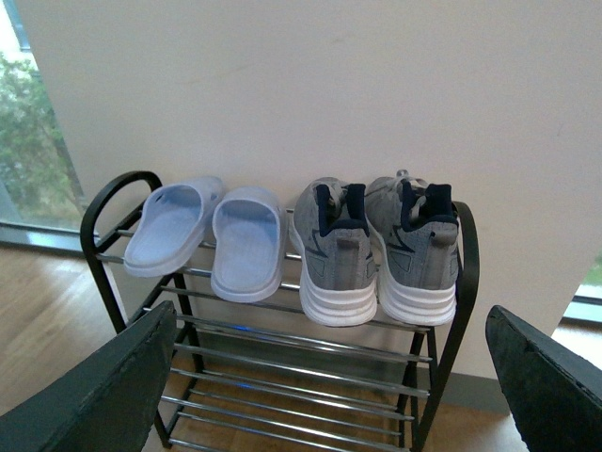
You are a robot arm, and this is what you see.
By my estimate, point (140, 46) is five hundred thirteen millimetres from the camera.
Straight-line distance, point (319, 260) to the shoe rack @ (462, 299): one hundred forty-one millimetres.
The depth of the shoe rack @ (462, 299) is three hundred forty-seven millimetres.
The camera's distance to point (62, 97) is greater than its distance to point (319, 260) by one hundred ninety-one millimetres.
Looking through the camera, point (394, 175) is about five hundred twenty-nine millimetres away.
